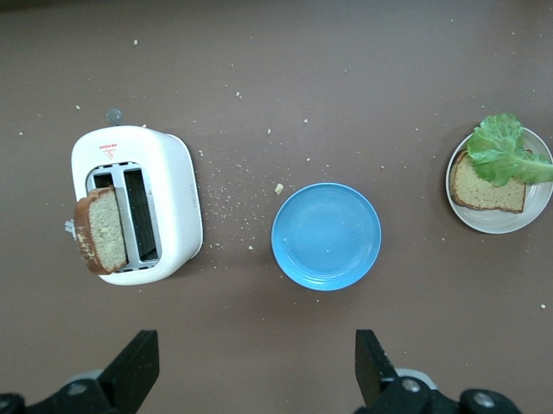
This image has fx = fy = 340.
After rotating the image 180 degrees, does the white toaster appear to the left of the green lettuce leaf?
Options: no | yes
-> no
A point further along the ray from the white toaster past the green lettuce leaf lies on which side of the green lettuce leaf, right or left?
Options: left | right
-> right
